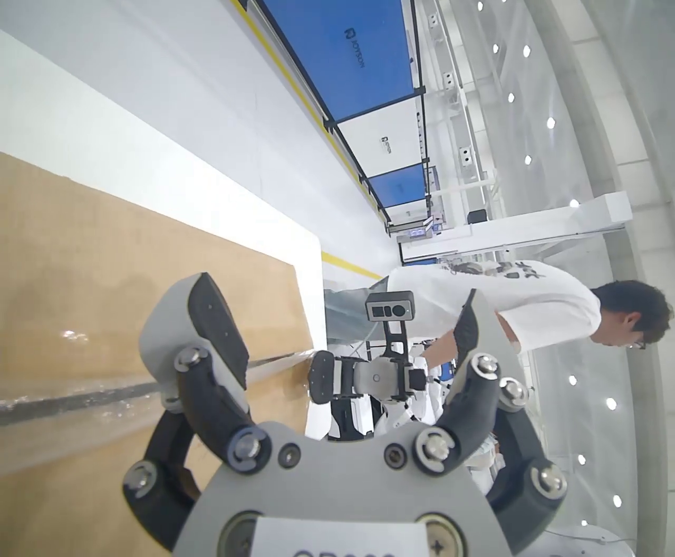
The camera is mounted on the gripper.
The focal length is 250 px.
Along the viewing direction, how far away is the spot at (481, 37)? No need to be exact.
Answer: I'd estimate 524 centimetres.
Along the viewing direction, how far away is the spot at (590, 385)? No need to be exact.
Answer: I'd estimate 456 centimetres.
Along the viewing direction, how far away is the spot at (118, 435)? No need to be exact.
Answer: I'd estimate 14 centimetres.
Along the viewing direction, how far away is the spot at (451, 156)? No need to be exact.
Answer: I'd estimate 560 centimetres.
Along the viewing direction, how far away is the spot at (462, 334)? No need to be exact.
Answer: I'd estimate 11 centimetres.
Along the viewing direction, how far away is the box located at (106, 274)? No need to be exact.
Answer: I'd estimate 15 centimetres.
